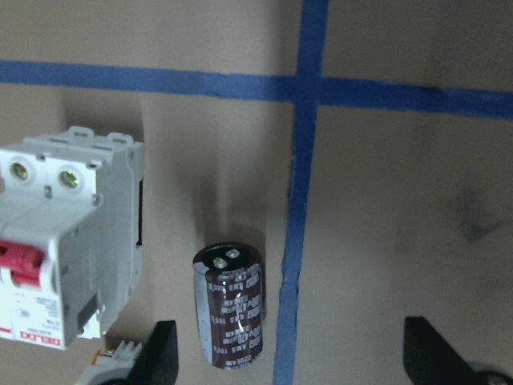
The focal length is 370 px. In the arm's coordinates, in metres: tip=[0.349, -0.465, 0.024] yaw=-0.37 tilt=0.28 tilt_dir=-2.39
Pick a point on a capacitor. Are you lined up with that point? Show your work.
Capacitor: pixel (230, 305)
Spot straight below the gripper: (290, 289)
Offset right in the picture ≈ -0.025 m
Offset up in the picture ≈ 0.011 m (measured in the arm's xy plane; from this camera angle, the point appears below the landing spot)
Picture right, in the arm's axes = (cos(yaw), sin(yaw)) = (cos(-0.37), sin(-0.37)) = (0.932, -0.362)
Picture up, in the arm's axes = (-sin(yaw), cos(yaw)) = (0.362, 0.932)
Move = offset right × picture right + offset up × picture up = -0.025 × (0.932, -0.362) + 0.011 × (0.362, 0.932) = (-0.019, 0.019) m
New position = tip + move = (0.349, -0.465) + (-0.019, 0.019) = (0.330, -0.446) m
Distance to move = √((-0.019)² + 0.019²) = 0.027 m
Lined up (within 0.02 m)? 0.027 ≥ 0.02, so no
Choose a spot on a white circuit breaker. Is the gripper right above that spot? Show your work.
White circuit breaker: pixel (65, 257)
Spot straight below the gripper: (290, 289)
Offset right in the picture ≈ -0.070 m
Offset up in the picture ≈ 0.050 m
Picture right, in the arm's axes = (cos(yaw), sin(yaw)) = (cos(-0.37), sin(-0.37)) = (0.932, -0.362)
Picture up, in the arm's axes = (-sin(yaw), cos(yaw)) = (0.362, 0.932)
Move = offset right × picture right + offset up × picture up = -0.070 × (0.932, -0.362) + 0.050 × (0.362, 0.932) = (-0.047, 0.072) m
New position = tip + move = (0.349, -0.465) + (-0.047, 0.072) = (0.302, -0.393) m
Distance to move = √((-0.047)² + 0.072²) = 0.086 m
Lined up (within 0.02 m)? 0.086 ≥ 0.02, so no
